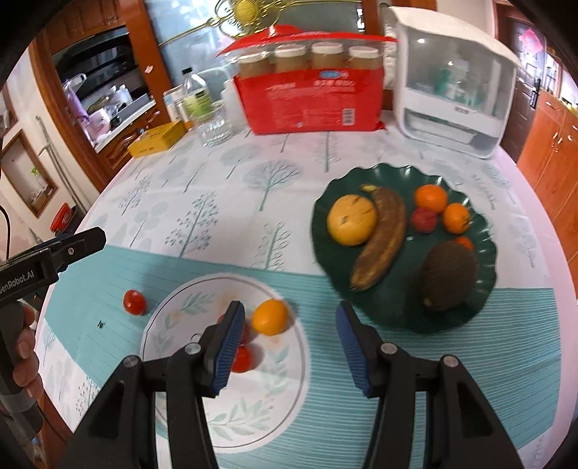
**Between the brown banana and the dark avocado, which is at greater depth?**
The brown banana

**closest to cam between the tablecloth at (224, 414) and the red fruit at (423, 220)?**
The tablecloth

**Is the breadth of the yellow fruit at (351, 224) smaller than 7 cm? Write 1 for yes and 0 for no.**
1

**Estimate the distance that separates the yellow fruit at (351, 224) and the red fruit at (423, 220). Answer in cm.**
Around 9.5 cm

